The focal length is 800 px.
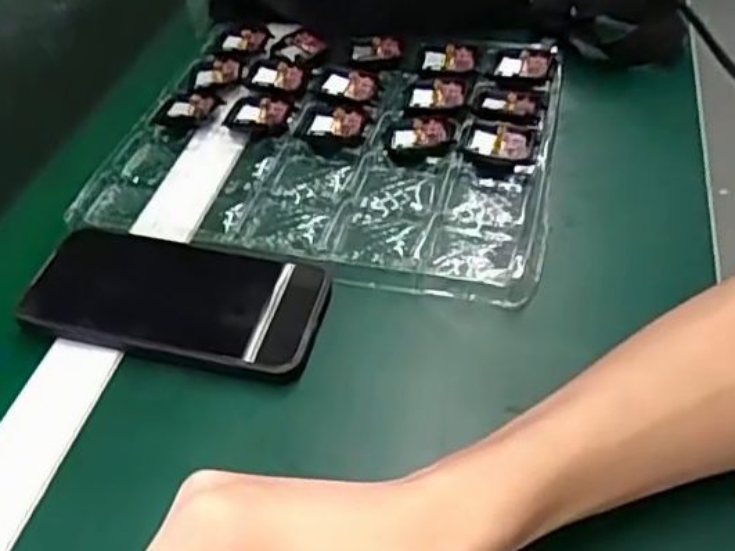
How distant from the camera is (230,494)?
0.268 metres

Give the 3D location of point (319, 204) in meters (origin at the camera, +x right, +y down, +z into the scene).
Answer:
(-0.031, -0.045, 0.497)

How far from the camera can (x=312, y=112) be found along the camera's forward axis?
55.1 cm

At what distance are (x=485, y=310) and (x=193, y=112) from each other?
0.883ft

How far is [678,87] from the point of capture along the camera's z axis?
606mm

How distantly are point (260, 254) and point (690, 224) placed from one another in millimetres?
312

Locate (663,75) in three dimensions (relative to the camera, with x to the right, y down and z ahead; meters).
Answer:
(0.220, -0.149, 0.610)

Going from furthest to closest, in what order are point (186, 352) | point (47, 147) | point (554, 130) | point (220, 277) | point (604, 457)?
point (47, 147), point (554, 130), point (220, 277), point (186, 352), point (604, 457)

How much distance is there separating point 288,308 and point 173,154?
0.591 feet

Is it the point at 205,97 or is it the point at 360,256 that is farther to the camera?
the point at 205,97

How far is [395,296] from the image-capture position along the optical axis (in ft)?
1.451

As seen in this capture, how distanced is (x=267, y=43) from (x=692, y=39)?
321 mm

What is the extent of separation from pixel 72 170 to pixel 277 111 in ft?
1.989

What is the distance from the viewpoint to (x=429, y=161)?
1.694 feet

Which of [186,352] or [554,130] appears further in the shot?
[554,130]

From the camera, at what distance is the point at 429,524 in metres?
0.280

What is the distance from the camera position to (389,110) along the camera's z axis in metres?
0.562

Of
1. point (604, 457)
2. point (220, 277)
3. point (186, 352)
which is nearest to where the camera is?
point (604, 457)

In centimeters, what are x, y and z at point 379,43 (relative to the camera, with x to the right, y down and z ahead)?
(0.9, -17.7, 60.7)

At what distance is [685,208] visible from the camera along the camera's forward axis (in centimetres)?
57.1

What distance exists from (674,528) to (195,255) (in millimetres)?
277

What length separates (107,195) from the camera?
0.517m

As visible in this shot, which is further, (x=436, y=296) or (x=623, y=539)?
(x=436, y=296)
